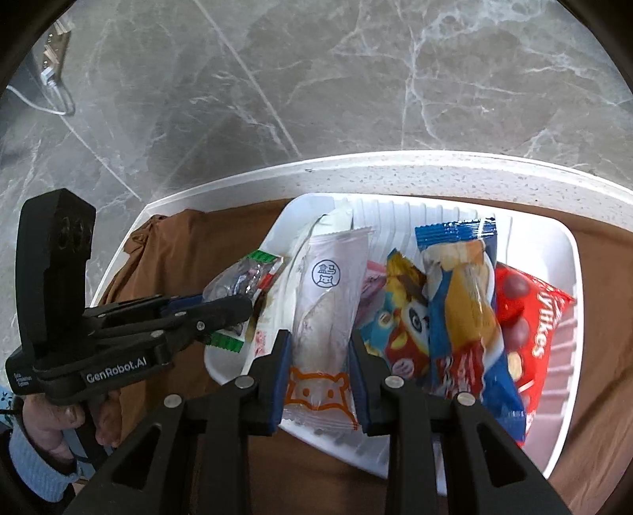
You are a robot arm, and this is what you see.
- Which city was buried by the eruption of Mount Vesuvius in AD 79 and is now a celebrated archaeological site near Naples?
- The city was Pompeii.
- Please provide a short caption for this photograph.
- Dark gripper jaws are positioned over a white basket of colourful packets.
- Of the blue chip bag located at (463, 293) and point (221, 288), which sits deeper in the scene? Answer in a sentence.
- Point (221, 288) is further away.
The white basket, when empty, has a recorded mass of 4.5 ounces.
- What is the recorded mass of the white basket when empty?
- The recorded mass of the empty white basket is 4.5 ounces.
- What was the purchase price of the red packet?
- The photo cannot tell this.
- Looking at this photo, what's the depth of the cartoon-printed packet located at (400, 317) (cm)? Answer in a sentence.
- Its depth is about 12.2 centimeters.
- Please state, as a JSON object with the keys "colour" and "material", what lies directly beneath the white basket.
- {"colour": "brown", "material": "cloth"}
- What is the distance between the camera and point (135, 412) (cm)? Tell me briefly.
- Depth: 22.9 centimeters.
